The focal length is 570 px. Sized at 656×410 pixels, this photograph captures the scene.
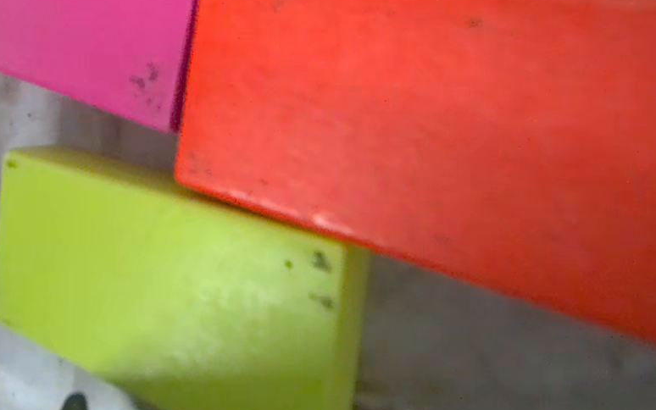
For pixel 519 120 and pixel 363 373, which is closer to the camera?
pixel 519 120

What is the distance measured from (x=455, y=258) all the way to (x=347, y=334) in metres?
0.018

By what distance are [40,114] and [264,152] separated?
57mm

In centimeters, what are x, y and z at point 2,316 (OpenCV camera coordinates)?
(-5.6, 1.9, 9.3)

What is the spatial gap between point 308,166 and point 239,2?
0.83 inches

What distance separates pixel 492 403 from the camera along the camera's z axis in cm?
8.6

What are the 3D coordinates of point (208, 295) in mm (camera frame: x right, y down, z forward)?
(-16, 11, 79)

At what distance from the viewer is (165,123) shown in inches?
3.03

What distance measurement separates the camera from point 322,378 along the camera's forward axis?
0.250 ft

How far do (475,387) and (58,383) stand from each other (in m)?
0.075

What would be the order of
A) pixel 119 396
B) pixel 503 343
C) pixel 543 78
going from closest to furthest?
pixel 543 78 < pixel 503 343 < pixel 119 396

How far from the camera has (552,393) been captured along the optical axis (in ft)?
0.276

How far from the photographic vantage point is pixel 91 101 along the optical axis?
0.080 metres

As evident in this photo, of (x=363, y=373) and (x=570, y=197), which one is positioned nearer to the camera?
(x=570, y=197)

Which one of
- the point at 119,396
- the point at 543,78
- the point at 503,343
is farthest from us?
the point at 119,396

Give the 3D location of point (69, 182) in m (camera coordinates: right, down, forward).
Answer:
(-0.040, -0.002, 0.084)

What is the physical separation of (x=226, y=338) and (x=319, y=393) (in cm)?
1.3

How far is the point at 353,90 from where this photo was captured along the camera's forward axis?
6.9cm

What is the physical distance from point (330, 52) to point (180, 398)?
1.94 inches

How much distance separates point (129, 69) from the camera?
0.077 m

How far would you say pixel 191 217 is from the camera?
7.8 cm

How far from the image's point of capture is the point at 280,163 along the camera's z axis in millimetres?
73
